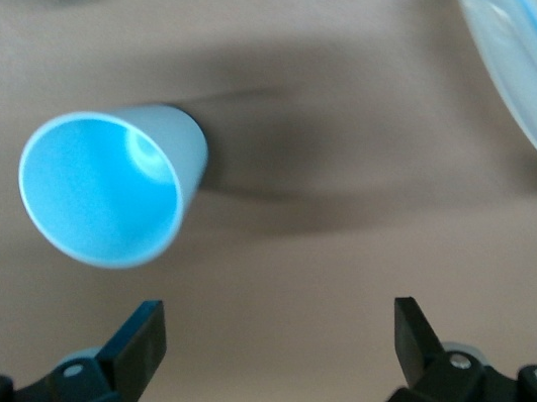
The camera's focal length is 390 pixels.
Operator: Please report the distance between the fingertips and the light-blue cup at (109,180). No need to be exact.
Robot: Roughly 0.14m.
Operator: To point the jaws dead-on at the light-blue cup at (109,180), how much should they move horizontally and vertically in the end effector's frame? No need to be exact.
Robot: Left 0.11m, then up 0.04m.
